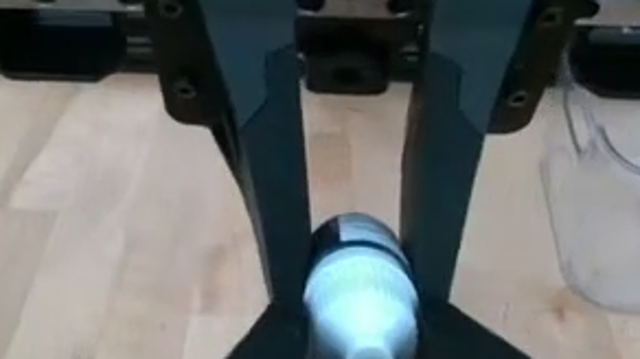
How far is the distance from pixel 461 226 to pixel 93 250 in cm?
34.3

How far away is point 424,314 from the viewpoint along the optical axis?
0.098 m

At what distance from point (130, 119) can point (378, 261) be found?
0.445 meters

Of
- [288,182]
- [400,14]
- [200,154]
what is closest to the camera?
[288,182]

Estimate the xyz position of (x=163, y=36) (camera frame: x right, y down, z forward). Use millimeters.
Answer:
(-33, -30, 148)

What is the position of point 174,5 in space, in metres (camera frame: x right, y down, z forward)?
(-0.029, -0.035, 0.141)

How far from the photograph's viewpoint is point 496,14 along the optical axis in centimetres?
13.3

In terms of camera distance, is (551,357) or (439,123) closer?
(439,123)

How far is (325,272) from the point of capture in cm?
10.3

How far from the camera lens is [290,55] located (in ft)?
0.432

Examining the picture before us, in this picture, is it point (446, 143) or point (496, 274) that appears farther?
point (496, 274)

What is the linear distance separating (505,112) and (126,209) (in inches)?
13.14

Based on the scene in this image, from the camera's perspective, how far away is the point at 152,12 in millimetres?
143

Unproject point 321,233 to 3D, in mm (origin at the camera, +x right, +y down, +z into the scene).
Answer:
(0, 9, 122)

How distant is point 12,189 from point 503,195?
1.063ft

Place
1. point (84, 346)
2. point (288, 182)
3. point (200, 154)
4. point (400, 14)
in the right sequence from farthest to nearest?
1. point (200, 154)
2. point (84, 346)
3. point (400, 14)
4. point (288, 182)

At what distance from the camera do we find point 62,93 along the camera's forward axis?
538mm

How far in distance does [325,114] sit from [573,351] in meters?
0.242

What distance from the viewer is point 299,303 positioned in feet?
0.336

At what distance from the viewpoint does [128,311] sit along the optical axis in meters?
0.391

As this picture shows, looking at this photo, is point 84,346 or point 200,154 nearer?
point 84,346

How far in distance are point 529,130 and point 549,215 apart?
8.8 cm

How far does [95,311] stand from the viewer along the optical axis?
39.0 centimetres
